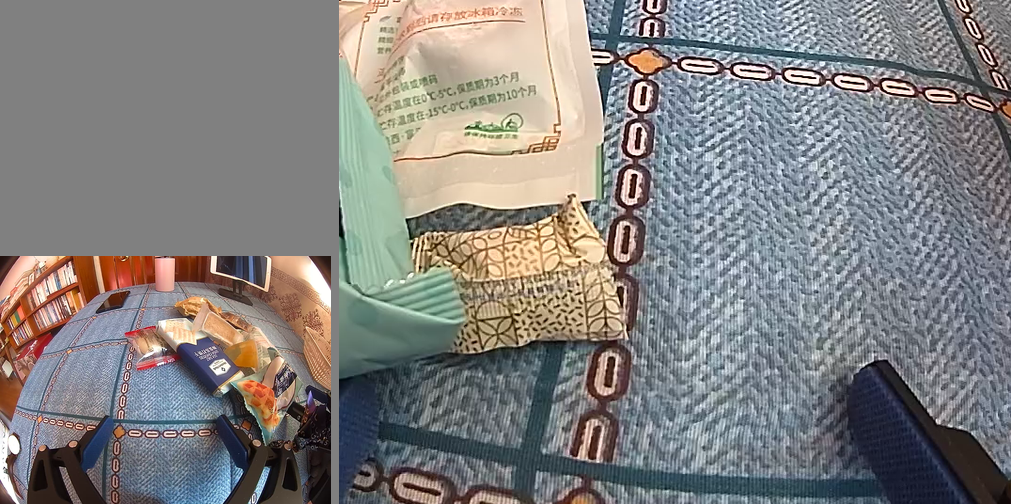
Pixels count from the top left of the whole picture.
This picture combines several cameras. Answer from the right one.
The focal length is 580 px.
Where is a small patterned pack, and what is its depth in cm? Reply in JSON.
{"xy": [532, 288], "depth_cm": 10.8}
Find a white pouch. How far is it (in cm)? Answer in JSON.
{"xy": [485, 76], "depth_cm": 14.2}
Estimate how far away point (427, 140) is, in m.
0.136
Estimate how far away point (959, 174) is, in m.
0.141
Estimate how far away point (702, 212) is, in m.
0.136
